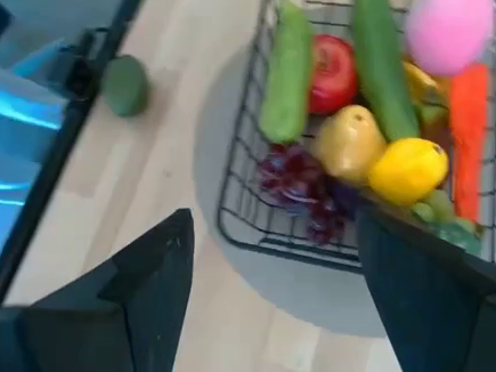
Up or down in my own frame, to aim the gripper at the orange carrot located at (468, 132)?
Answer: down
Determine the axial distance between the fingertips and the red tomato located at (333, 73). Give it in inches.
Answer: 10.8
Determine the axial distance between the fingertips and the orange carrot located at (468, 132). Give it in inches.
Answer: 8.0
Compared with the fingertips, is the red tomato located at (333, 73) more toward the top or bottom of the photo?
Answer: top
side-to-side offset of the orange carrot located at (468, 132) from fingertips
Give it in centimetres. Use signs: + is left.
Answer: -18.5
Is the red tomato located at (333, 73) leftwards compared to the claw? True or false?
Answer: false
